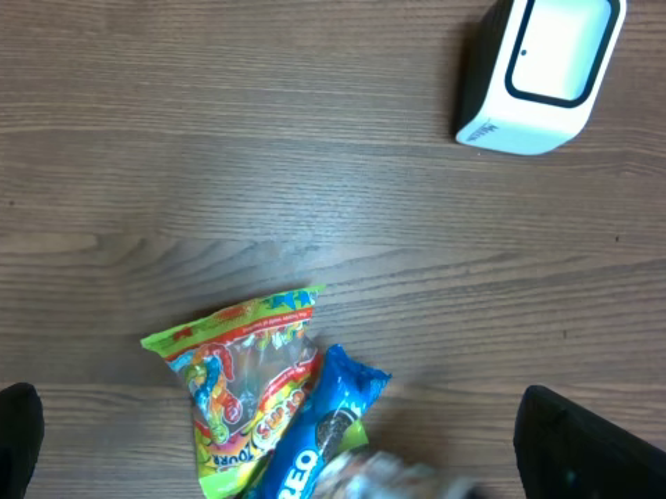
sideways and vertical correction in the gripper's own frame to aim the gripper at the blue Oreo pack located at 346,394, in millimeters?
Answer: right: 55 mm; down: 173 mm
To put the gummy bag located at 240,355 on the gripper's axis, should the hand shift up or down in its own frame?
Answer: down
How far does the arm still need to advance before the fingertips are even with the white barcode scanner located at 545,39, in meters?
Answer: roughly 0.305 m
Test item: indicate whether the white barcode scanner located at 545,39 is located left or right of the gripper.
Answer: right
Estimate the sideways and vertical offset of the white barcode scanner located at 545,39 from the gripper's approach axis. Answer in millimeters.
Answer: right: 207 mm; up: 68 mm
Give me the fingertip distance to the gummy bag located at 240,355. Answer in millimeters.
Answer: roughly 239 mm
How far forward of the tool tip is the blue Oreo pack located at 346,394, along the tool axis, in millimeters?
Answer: roughly 185 mm
